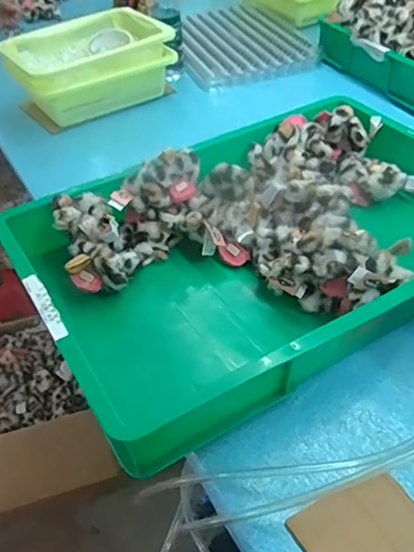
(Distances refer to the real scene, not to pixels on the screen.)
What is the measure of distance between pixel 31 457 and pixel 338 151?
0.770 m

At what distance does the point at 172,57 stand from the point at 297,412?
2.444ft

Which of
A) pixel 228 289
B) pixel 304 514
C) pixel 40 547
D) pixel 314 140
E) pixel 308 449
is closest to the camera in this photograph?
pixel 304 514

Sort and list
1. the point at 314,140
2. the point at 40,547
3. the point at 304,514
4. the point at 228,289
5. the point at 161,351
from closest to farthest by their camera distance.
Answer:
the point at 304,514
the point at 161,351
the point at 228,289
the point at 314,140
the point at 40,547

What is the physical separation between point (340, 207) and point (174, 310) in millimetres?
228

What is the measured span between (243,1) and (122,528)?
4.412ft

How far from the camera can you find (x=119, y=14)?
1.035 meters

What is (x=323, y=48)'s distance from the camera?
3.665 feet

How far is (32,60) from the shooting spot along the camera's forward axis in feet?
3.282

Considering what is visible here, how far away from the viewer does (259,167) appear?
2.431 ft

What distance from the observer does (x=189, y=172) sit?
660mm

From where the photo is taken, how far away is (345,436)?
0.469 meters

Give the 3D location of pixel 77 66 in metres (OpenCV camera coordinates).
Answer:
(-0.222, -0.356, 0.890)

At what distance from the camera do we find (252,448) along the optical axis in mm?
466

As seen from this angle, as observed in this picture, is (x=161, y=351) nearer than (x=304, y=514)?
No

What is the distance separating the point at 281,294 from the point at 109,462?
1.865 feet

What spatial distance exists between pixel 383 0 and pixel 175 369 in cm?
85.4

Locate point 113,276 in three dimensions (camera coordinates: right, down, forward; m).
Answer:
(-0.108, 0.002, 0.584)

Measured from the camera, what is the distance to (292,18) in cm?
128.9

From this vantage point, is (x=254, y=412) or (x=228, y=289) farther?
(x=228, y=289)

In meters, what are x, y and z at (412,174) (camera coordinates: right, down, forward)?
(0.290, -0.141, 0.724)

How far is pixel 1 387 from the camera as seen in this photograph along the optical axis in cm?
103.0

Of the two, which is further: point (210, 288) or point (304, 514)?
point (210, 288)
